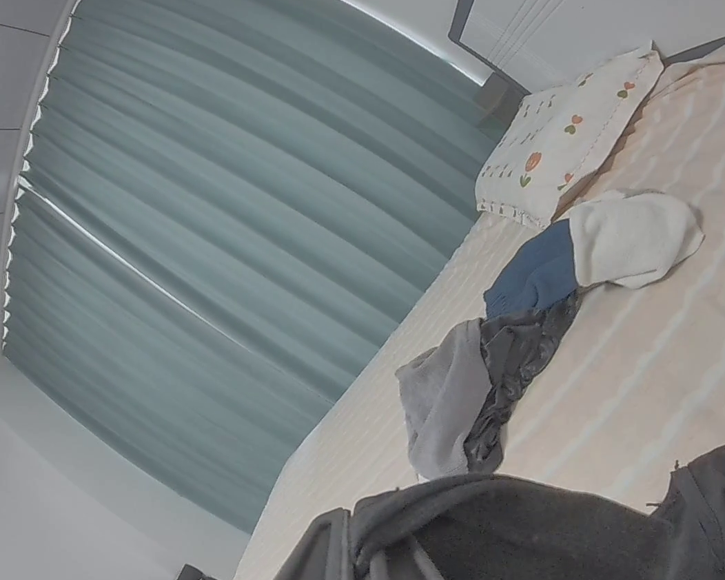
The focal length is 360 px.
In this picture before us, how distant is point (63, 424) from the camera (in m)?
2.164

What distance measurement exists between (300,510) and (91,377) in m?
2.105

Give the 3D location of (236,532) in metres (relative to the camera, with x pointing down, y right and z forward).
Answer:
(1.906, -1.001, 2.348)

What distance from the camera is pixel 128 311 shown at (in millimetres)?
1908

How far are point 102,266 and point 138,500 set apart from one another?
5.724 feet

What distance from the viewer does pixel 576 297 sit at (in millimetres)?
459

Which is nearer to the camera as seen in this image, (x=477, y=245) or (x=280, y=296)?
(x=477, y=245)

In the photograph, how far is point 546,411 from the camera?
39.1cm

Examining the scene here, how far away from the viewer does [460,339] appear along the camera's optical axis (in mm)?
480

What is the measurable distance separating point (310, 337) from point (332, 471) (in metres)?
0.933

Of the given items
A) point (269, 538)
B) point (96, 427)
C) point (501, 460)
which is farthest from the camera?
point (96, 427)

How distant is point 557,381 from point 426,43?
1.480 metres

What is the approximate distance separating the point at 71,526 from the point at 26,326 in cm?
158.9

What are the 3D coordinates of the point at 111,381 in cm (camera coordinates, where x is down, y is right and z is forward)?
(60.3, -174.0, 209.1)

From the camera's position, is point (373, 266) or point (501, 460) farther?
point (373, 266)

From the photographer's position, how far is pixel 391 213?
1.605 m

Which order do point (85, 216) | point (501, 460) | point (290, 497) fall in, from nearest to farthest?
point (501, 460) < point (290, 497) < point (85, 216)

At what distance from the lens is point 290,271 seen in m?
1.734

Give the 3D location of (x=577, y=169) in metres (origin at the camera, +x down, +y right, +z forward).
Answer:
(-0.229, 0.395, 0.595)

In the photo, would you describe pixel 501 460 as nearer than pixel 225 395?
Yes

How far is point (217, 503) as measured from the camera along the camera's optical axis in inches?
90.68

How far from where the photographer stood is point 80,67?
1509 millimetres

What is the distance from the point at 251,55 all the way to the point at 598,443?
1845 millimetres
